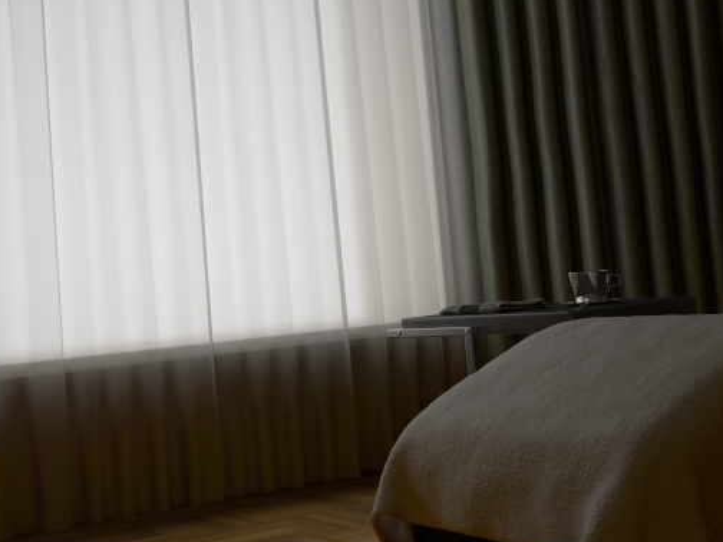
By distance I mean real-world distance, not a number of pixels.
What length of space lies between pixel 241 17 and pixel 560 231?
1.19 metres

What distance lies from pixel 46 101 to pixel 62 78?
0.09 m

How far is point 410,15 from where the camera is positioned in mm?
4079

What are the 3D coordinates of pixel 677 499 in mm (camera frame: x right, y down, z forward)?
(456, 331, 1915)

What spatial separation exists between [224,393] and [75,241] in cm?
63

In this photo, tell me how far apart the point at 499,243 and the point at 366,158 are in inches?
20.7

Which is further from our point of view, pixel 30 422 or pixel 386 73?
pixel 386 73

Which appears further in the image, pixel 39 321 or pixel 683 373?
pixel 39 321

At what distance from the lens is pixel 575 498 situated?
78.3 inches

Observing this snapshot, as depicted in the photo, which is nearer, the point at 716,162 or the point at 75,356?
the point at 75,356

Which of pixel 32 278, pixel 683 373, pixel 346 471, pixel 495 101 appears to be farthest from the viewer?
pixel 495 101

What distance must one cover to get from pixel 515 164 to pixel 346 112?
1.86 feet

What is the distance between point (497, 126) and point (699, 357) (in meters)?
2.07

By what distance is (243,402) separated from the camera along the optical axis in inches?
144

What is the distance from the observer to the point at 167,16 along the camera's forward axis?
3541mm

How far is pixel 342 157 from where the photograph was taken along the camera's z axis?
3.90 metres

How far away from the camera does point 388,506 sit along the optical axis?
231 cm

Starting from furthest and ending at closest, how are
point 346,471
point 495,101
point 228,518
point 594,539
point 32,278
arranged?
point 495,101 > point 346,471 > point 228,518 > point 32,278 > point 594,539

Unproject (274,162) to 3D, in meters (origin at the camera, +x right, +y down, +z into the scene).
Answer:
(-0.26, -0.32, 3.71)

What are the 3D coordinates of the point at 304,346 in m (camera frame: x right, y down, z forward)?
(-0.17, 0.22, 3.79)

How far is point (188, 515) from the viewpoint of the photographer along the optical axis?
359 centimetres

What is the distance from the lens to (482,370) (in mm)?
2466

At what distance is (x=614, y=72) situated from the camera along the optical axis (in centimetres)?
398
